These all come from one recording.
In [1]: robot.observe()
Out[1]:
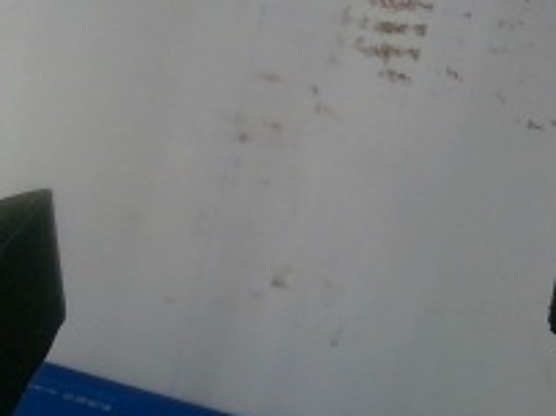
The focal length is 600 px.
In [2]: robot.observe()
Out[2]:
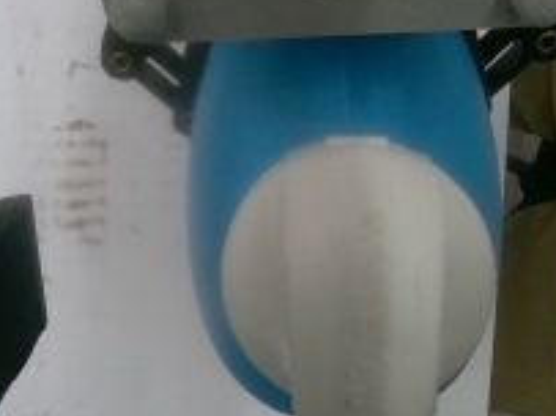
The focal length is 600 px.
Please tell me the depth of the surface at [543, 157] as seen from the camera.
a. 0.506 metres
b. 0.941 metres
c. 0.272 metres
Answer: a. 0.506 metres
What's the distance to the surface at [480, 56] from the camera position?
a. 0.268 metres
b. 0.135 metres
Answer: b. 0.135 metres
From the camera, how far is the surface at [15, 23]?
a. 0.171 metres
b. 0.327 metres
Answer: b. 0.327 metres
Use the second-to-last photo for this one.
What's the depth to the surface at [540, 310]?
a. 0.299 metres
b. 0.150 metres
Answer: a. 0.299 metres
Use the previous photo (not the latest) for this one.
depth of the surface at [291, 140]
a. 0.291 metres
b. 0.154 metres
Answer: a. 0.291 metres
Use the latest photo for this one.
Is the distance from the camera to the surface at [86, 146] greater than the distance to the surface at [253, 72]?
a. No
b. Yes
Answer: b. Yes
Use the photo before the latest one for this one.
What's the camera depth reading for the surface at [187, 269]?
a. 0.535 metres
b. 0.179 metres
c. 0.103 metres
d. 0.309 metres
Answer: d. 0.309 metres
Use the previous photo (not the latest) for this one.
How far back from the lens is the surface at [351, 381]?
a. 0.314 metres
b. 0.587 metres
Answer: a. 0.314 metres
